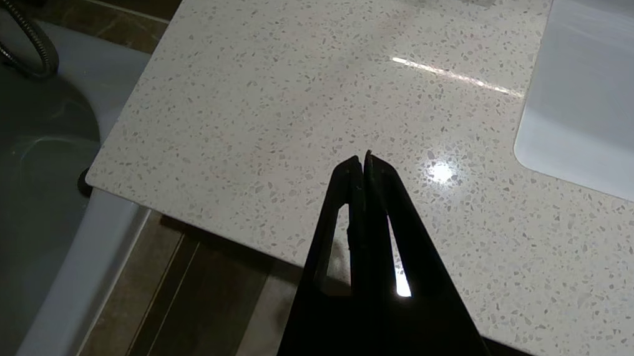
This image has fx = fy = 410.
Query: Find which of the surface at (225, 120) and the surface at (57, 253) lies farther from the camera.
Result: surface at (57, 253)
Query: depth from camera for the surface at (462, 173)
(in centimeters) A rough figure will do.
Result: 31
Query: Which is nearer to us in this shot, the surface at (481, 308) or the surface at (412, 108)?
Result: surface at (481, 308)
